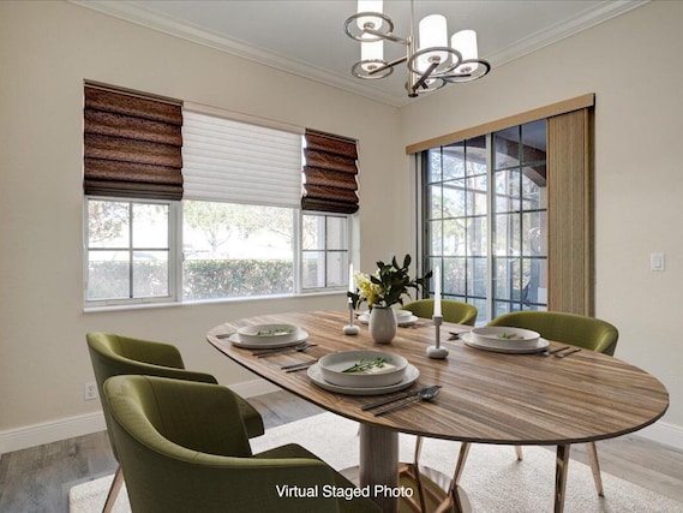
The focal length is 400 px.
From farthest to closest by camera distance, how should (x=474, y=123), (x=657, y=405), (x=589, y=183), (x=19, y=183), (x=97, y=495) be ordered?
(x=474, y=123), (x=589, y=183), (x=19, y=183), (x=97, y=495), (x=657, y=405)

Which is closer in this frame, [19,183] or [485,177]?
[19,183]

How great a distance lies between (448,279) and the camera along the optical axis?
155 inches

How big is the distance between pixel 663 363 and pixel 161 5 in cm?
392

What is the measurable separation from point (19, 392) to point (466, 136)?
147 inches

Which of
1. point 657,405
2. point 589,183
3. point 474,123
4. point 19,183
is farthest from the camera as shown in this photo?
point 474,123

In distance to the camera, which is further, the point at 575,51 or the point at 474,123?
the point at 474,123

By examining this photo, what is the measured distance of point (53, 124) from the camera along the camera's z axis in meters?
2.44

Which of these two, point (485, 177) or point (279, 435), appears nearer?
point (279, 435)

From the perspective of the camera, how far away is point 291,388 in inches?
43.6

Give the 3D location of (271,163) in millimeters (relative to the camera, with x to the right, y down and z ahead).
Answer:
(-589, -783, 3380)

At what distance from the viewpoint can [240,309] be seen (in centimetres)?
316

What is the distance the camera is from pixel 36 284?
94.1 inches

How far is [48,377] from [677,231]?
3.87 meters

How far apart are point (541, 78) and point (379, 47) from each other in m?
1.69

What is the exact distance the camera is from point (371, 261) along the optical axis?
4010 mm

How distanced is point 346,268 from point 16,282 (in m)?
2.53

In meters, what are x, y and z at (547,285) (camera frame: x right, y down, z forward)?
(1.56, 0.22, 3.00)

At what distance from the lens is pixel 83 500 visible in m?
1.82

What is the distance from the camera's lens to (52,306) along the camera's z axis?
244 cm

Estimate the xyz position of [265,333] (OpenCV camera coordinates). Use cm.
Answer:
(-31, 32, 164)

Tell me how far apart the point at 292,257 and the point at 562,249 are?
2175 mm

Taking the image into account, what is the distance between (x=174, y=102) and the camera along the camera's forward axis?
9.46 ft
